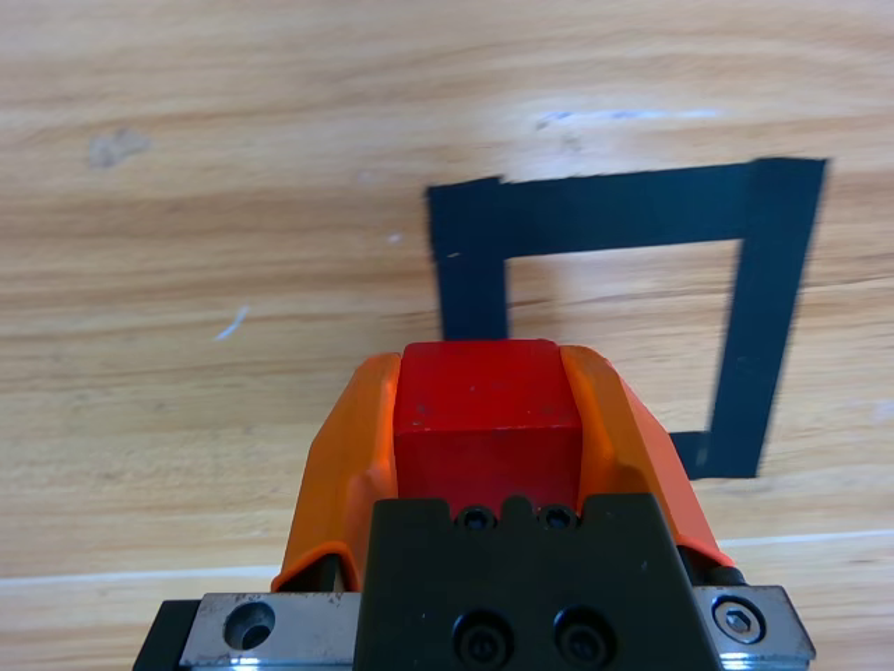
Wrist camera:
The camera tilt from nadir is 25 degrees.
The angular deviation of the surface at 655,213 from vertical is 90 degrees.
